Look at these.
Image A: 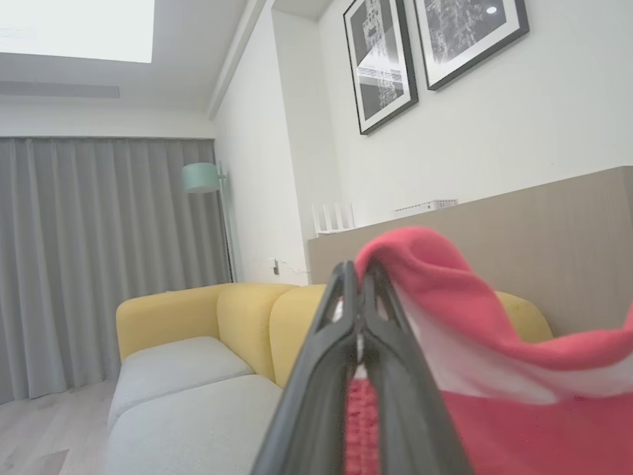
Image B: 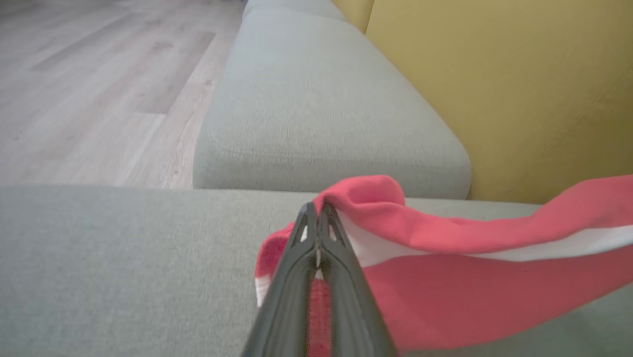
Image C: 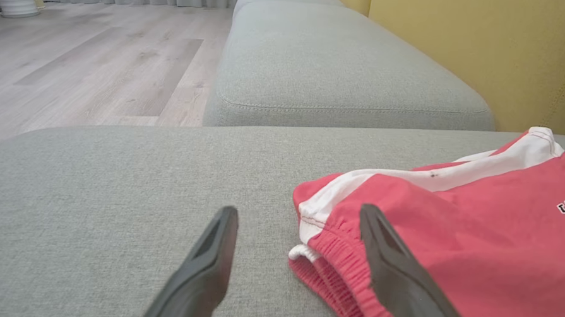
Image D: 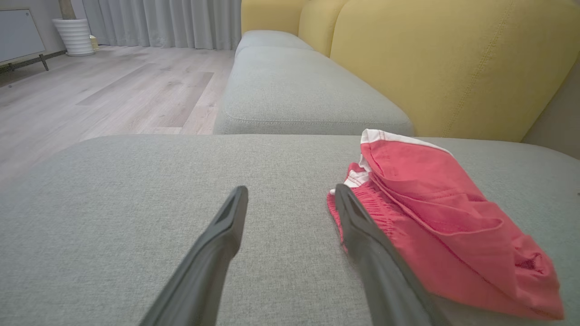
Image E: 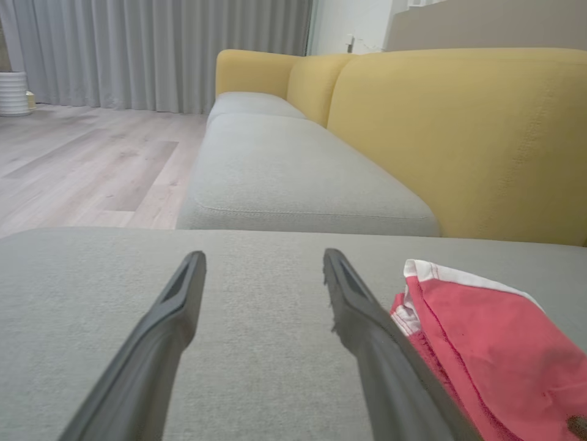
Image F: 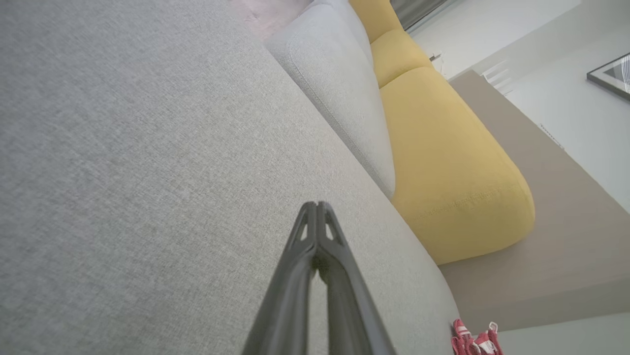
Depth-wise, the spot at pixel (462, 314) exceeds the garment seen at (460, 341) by 0.30 meters.
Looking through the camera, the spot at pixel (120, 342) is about 0.11 meters away.
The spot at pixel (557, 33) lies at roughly 1.44 meters from the camera.
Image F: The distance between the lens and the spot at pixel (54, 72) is 0.12 meters.
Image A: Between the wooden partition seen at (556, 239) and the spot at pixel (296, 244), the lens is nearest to the wooden partition seen at (556, 239).
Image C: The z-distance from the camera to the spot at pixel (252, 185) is 0.27 meters.
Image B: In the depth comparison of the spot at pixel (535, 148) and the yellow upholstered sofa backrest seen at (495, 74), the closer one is the spot at pixel (535, 148).
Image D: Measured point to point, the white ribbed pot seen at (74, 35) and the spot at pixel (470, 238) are 3.69 meters apart.
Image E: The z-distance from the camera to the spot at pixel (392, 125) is 0.97 meters.
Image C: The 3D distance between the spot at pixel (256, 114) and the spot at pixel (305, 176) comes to 0.27 meters.
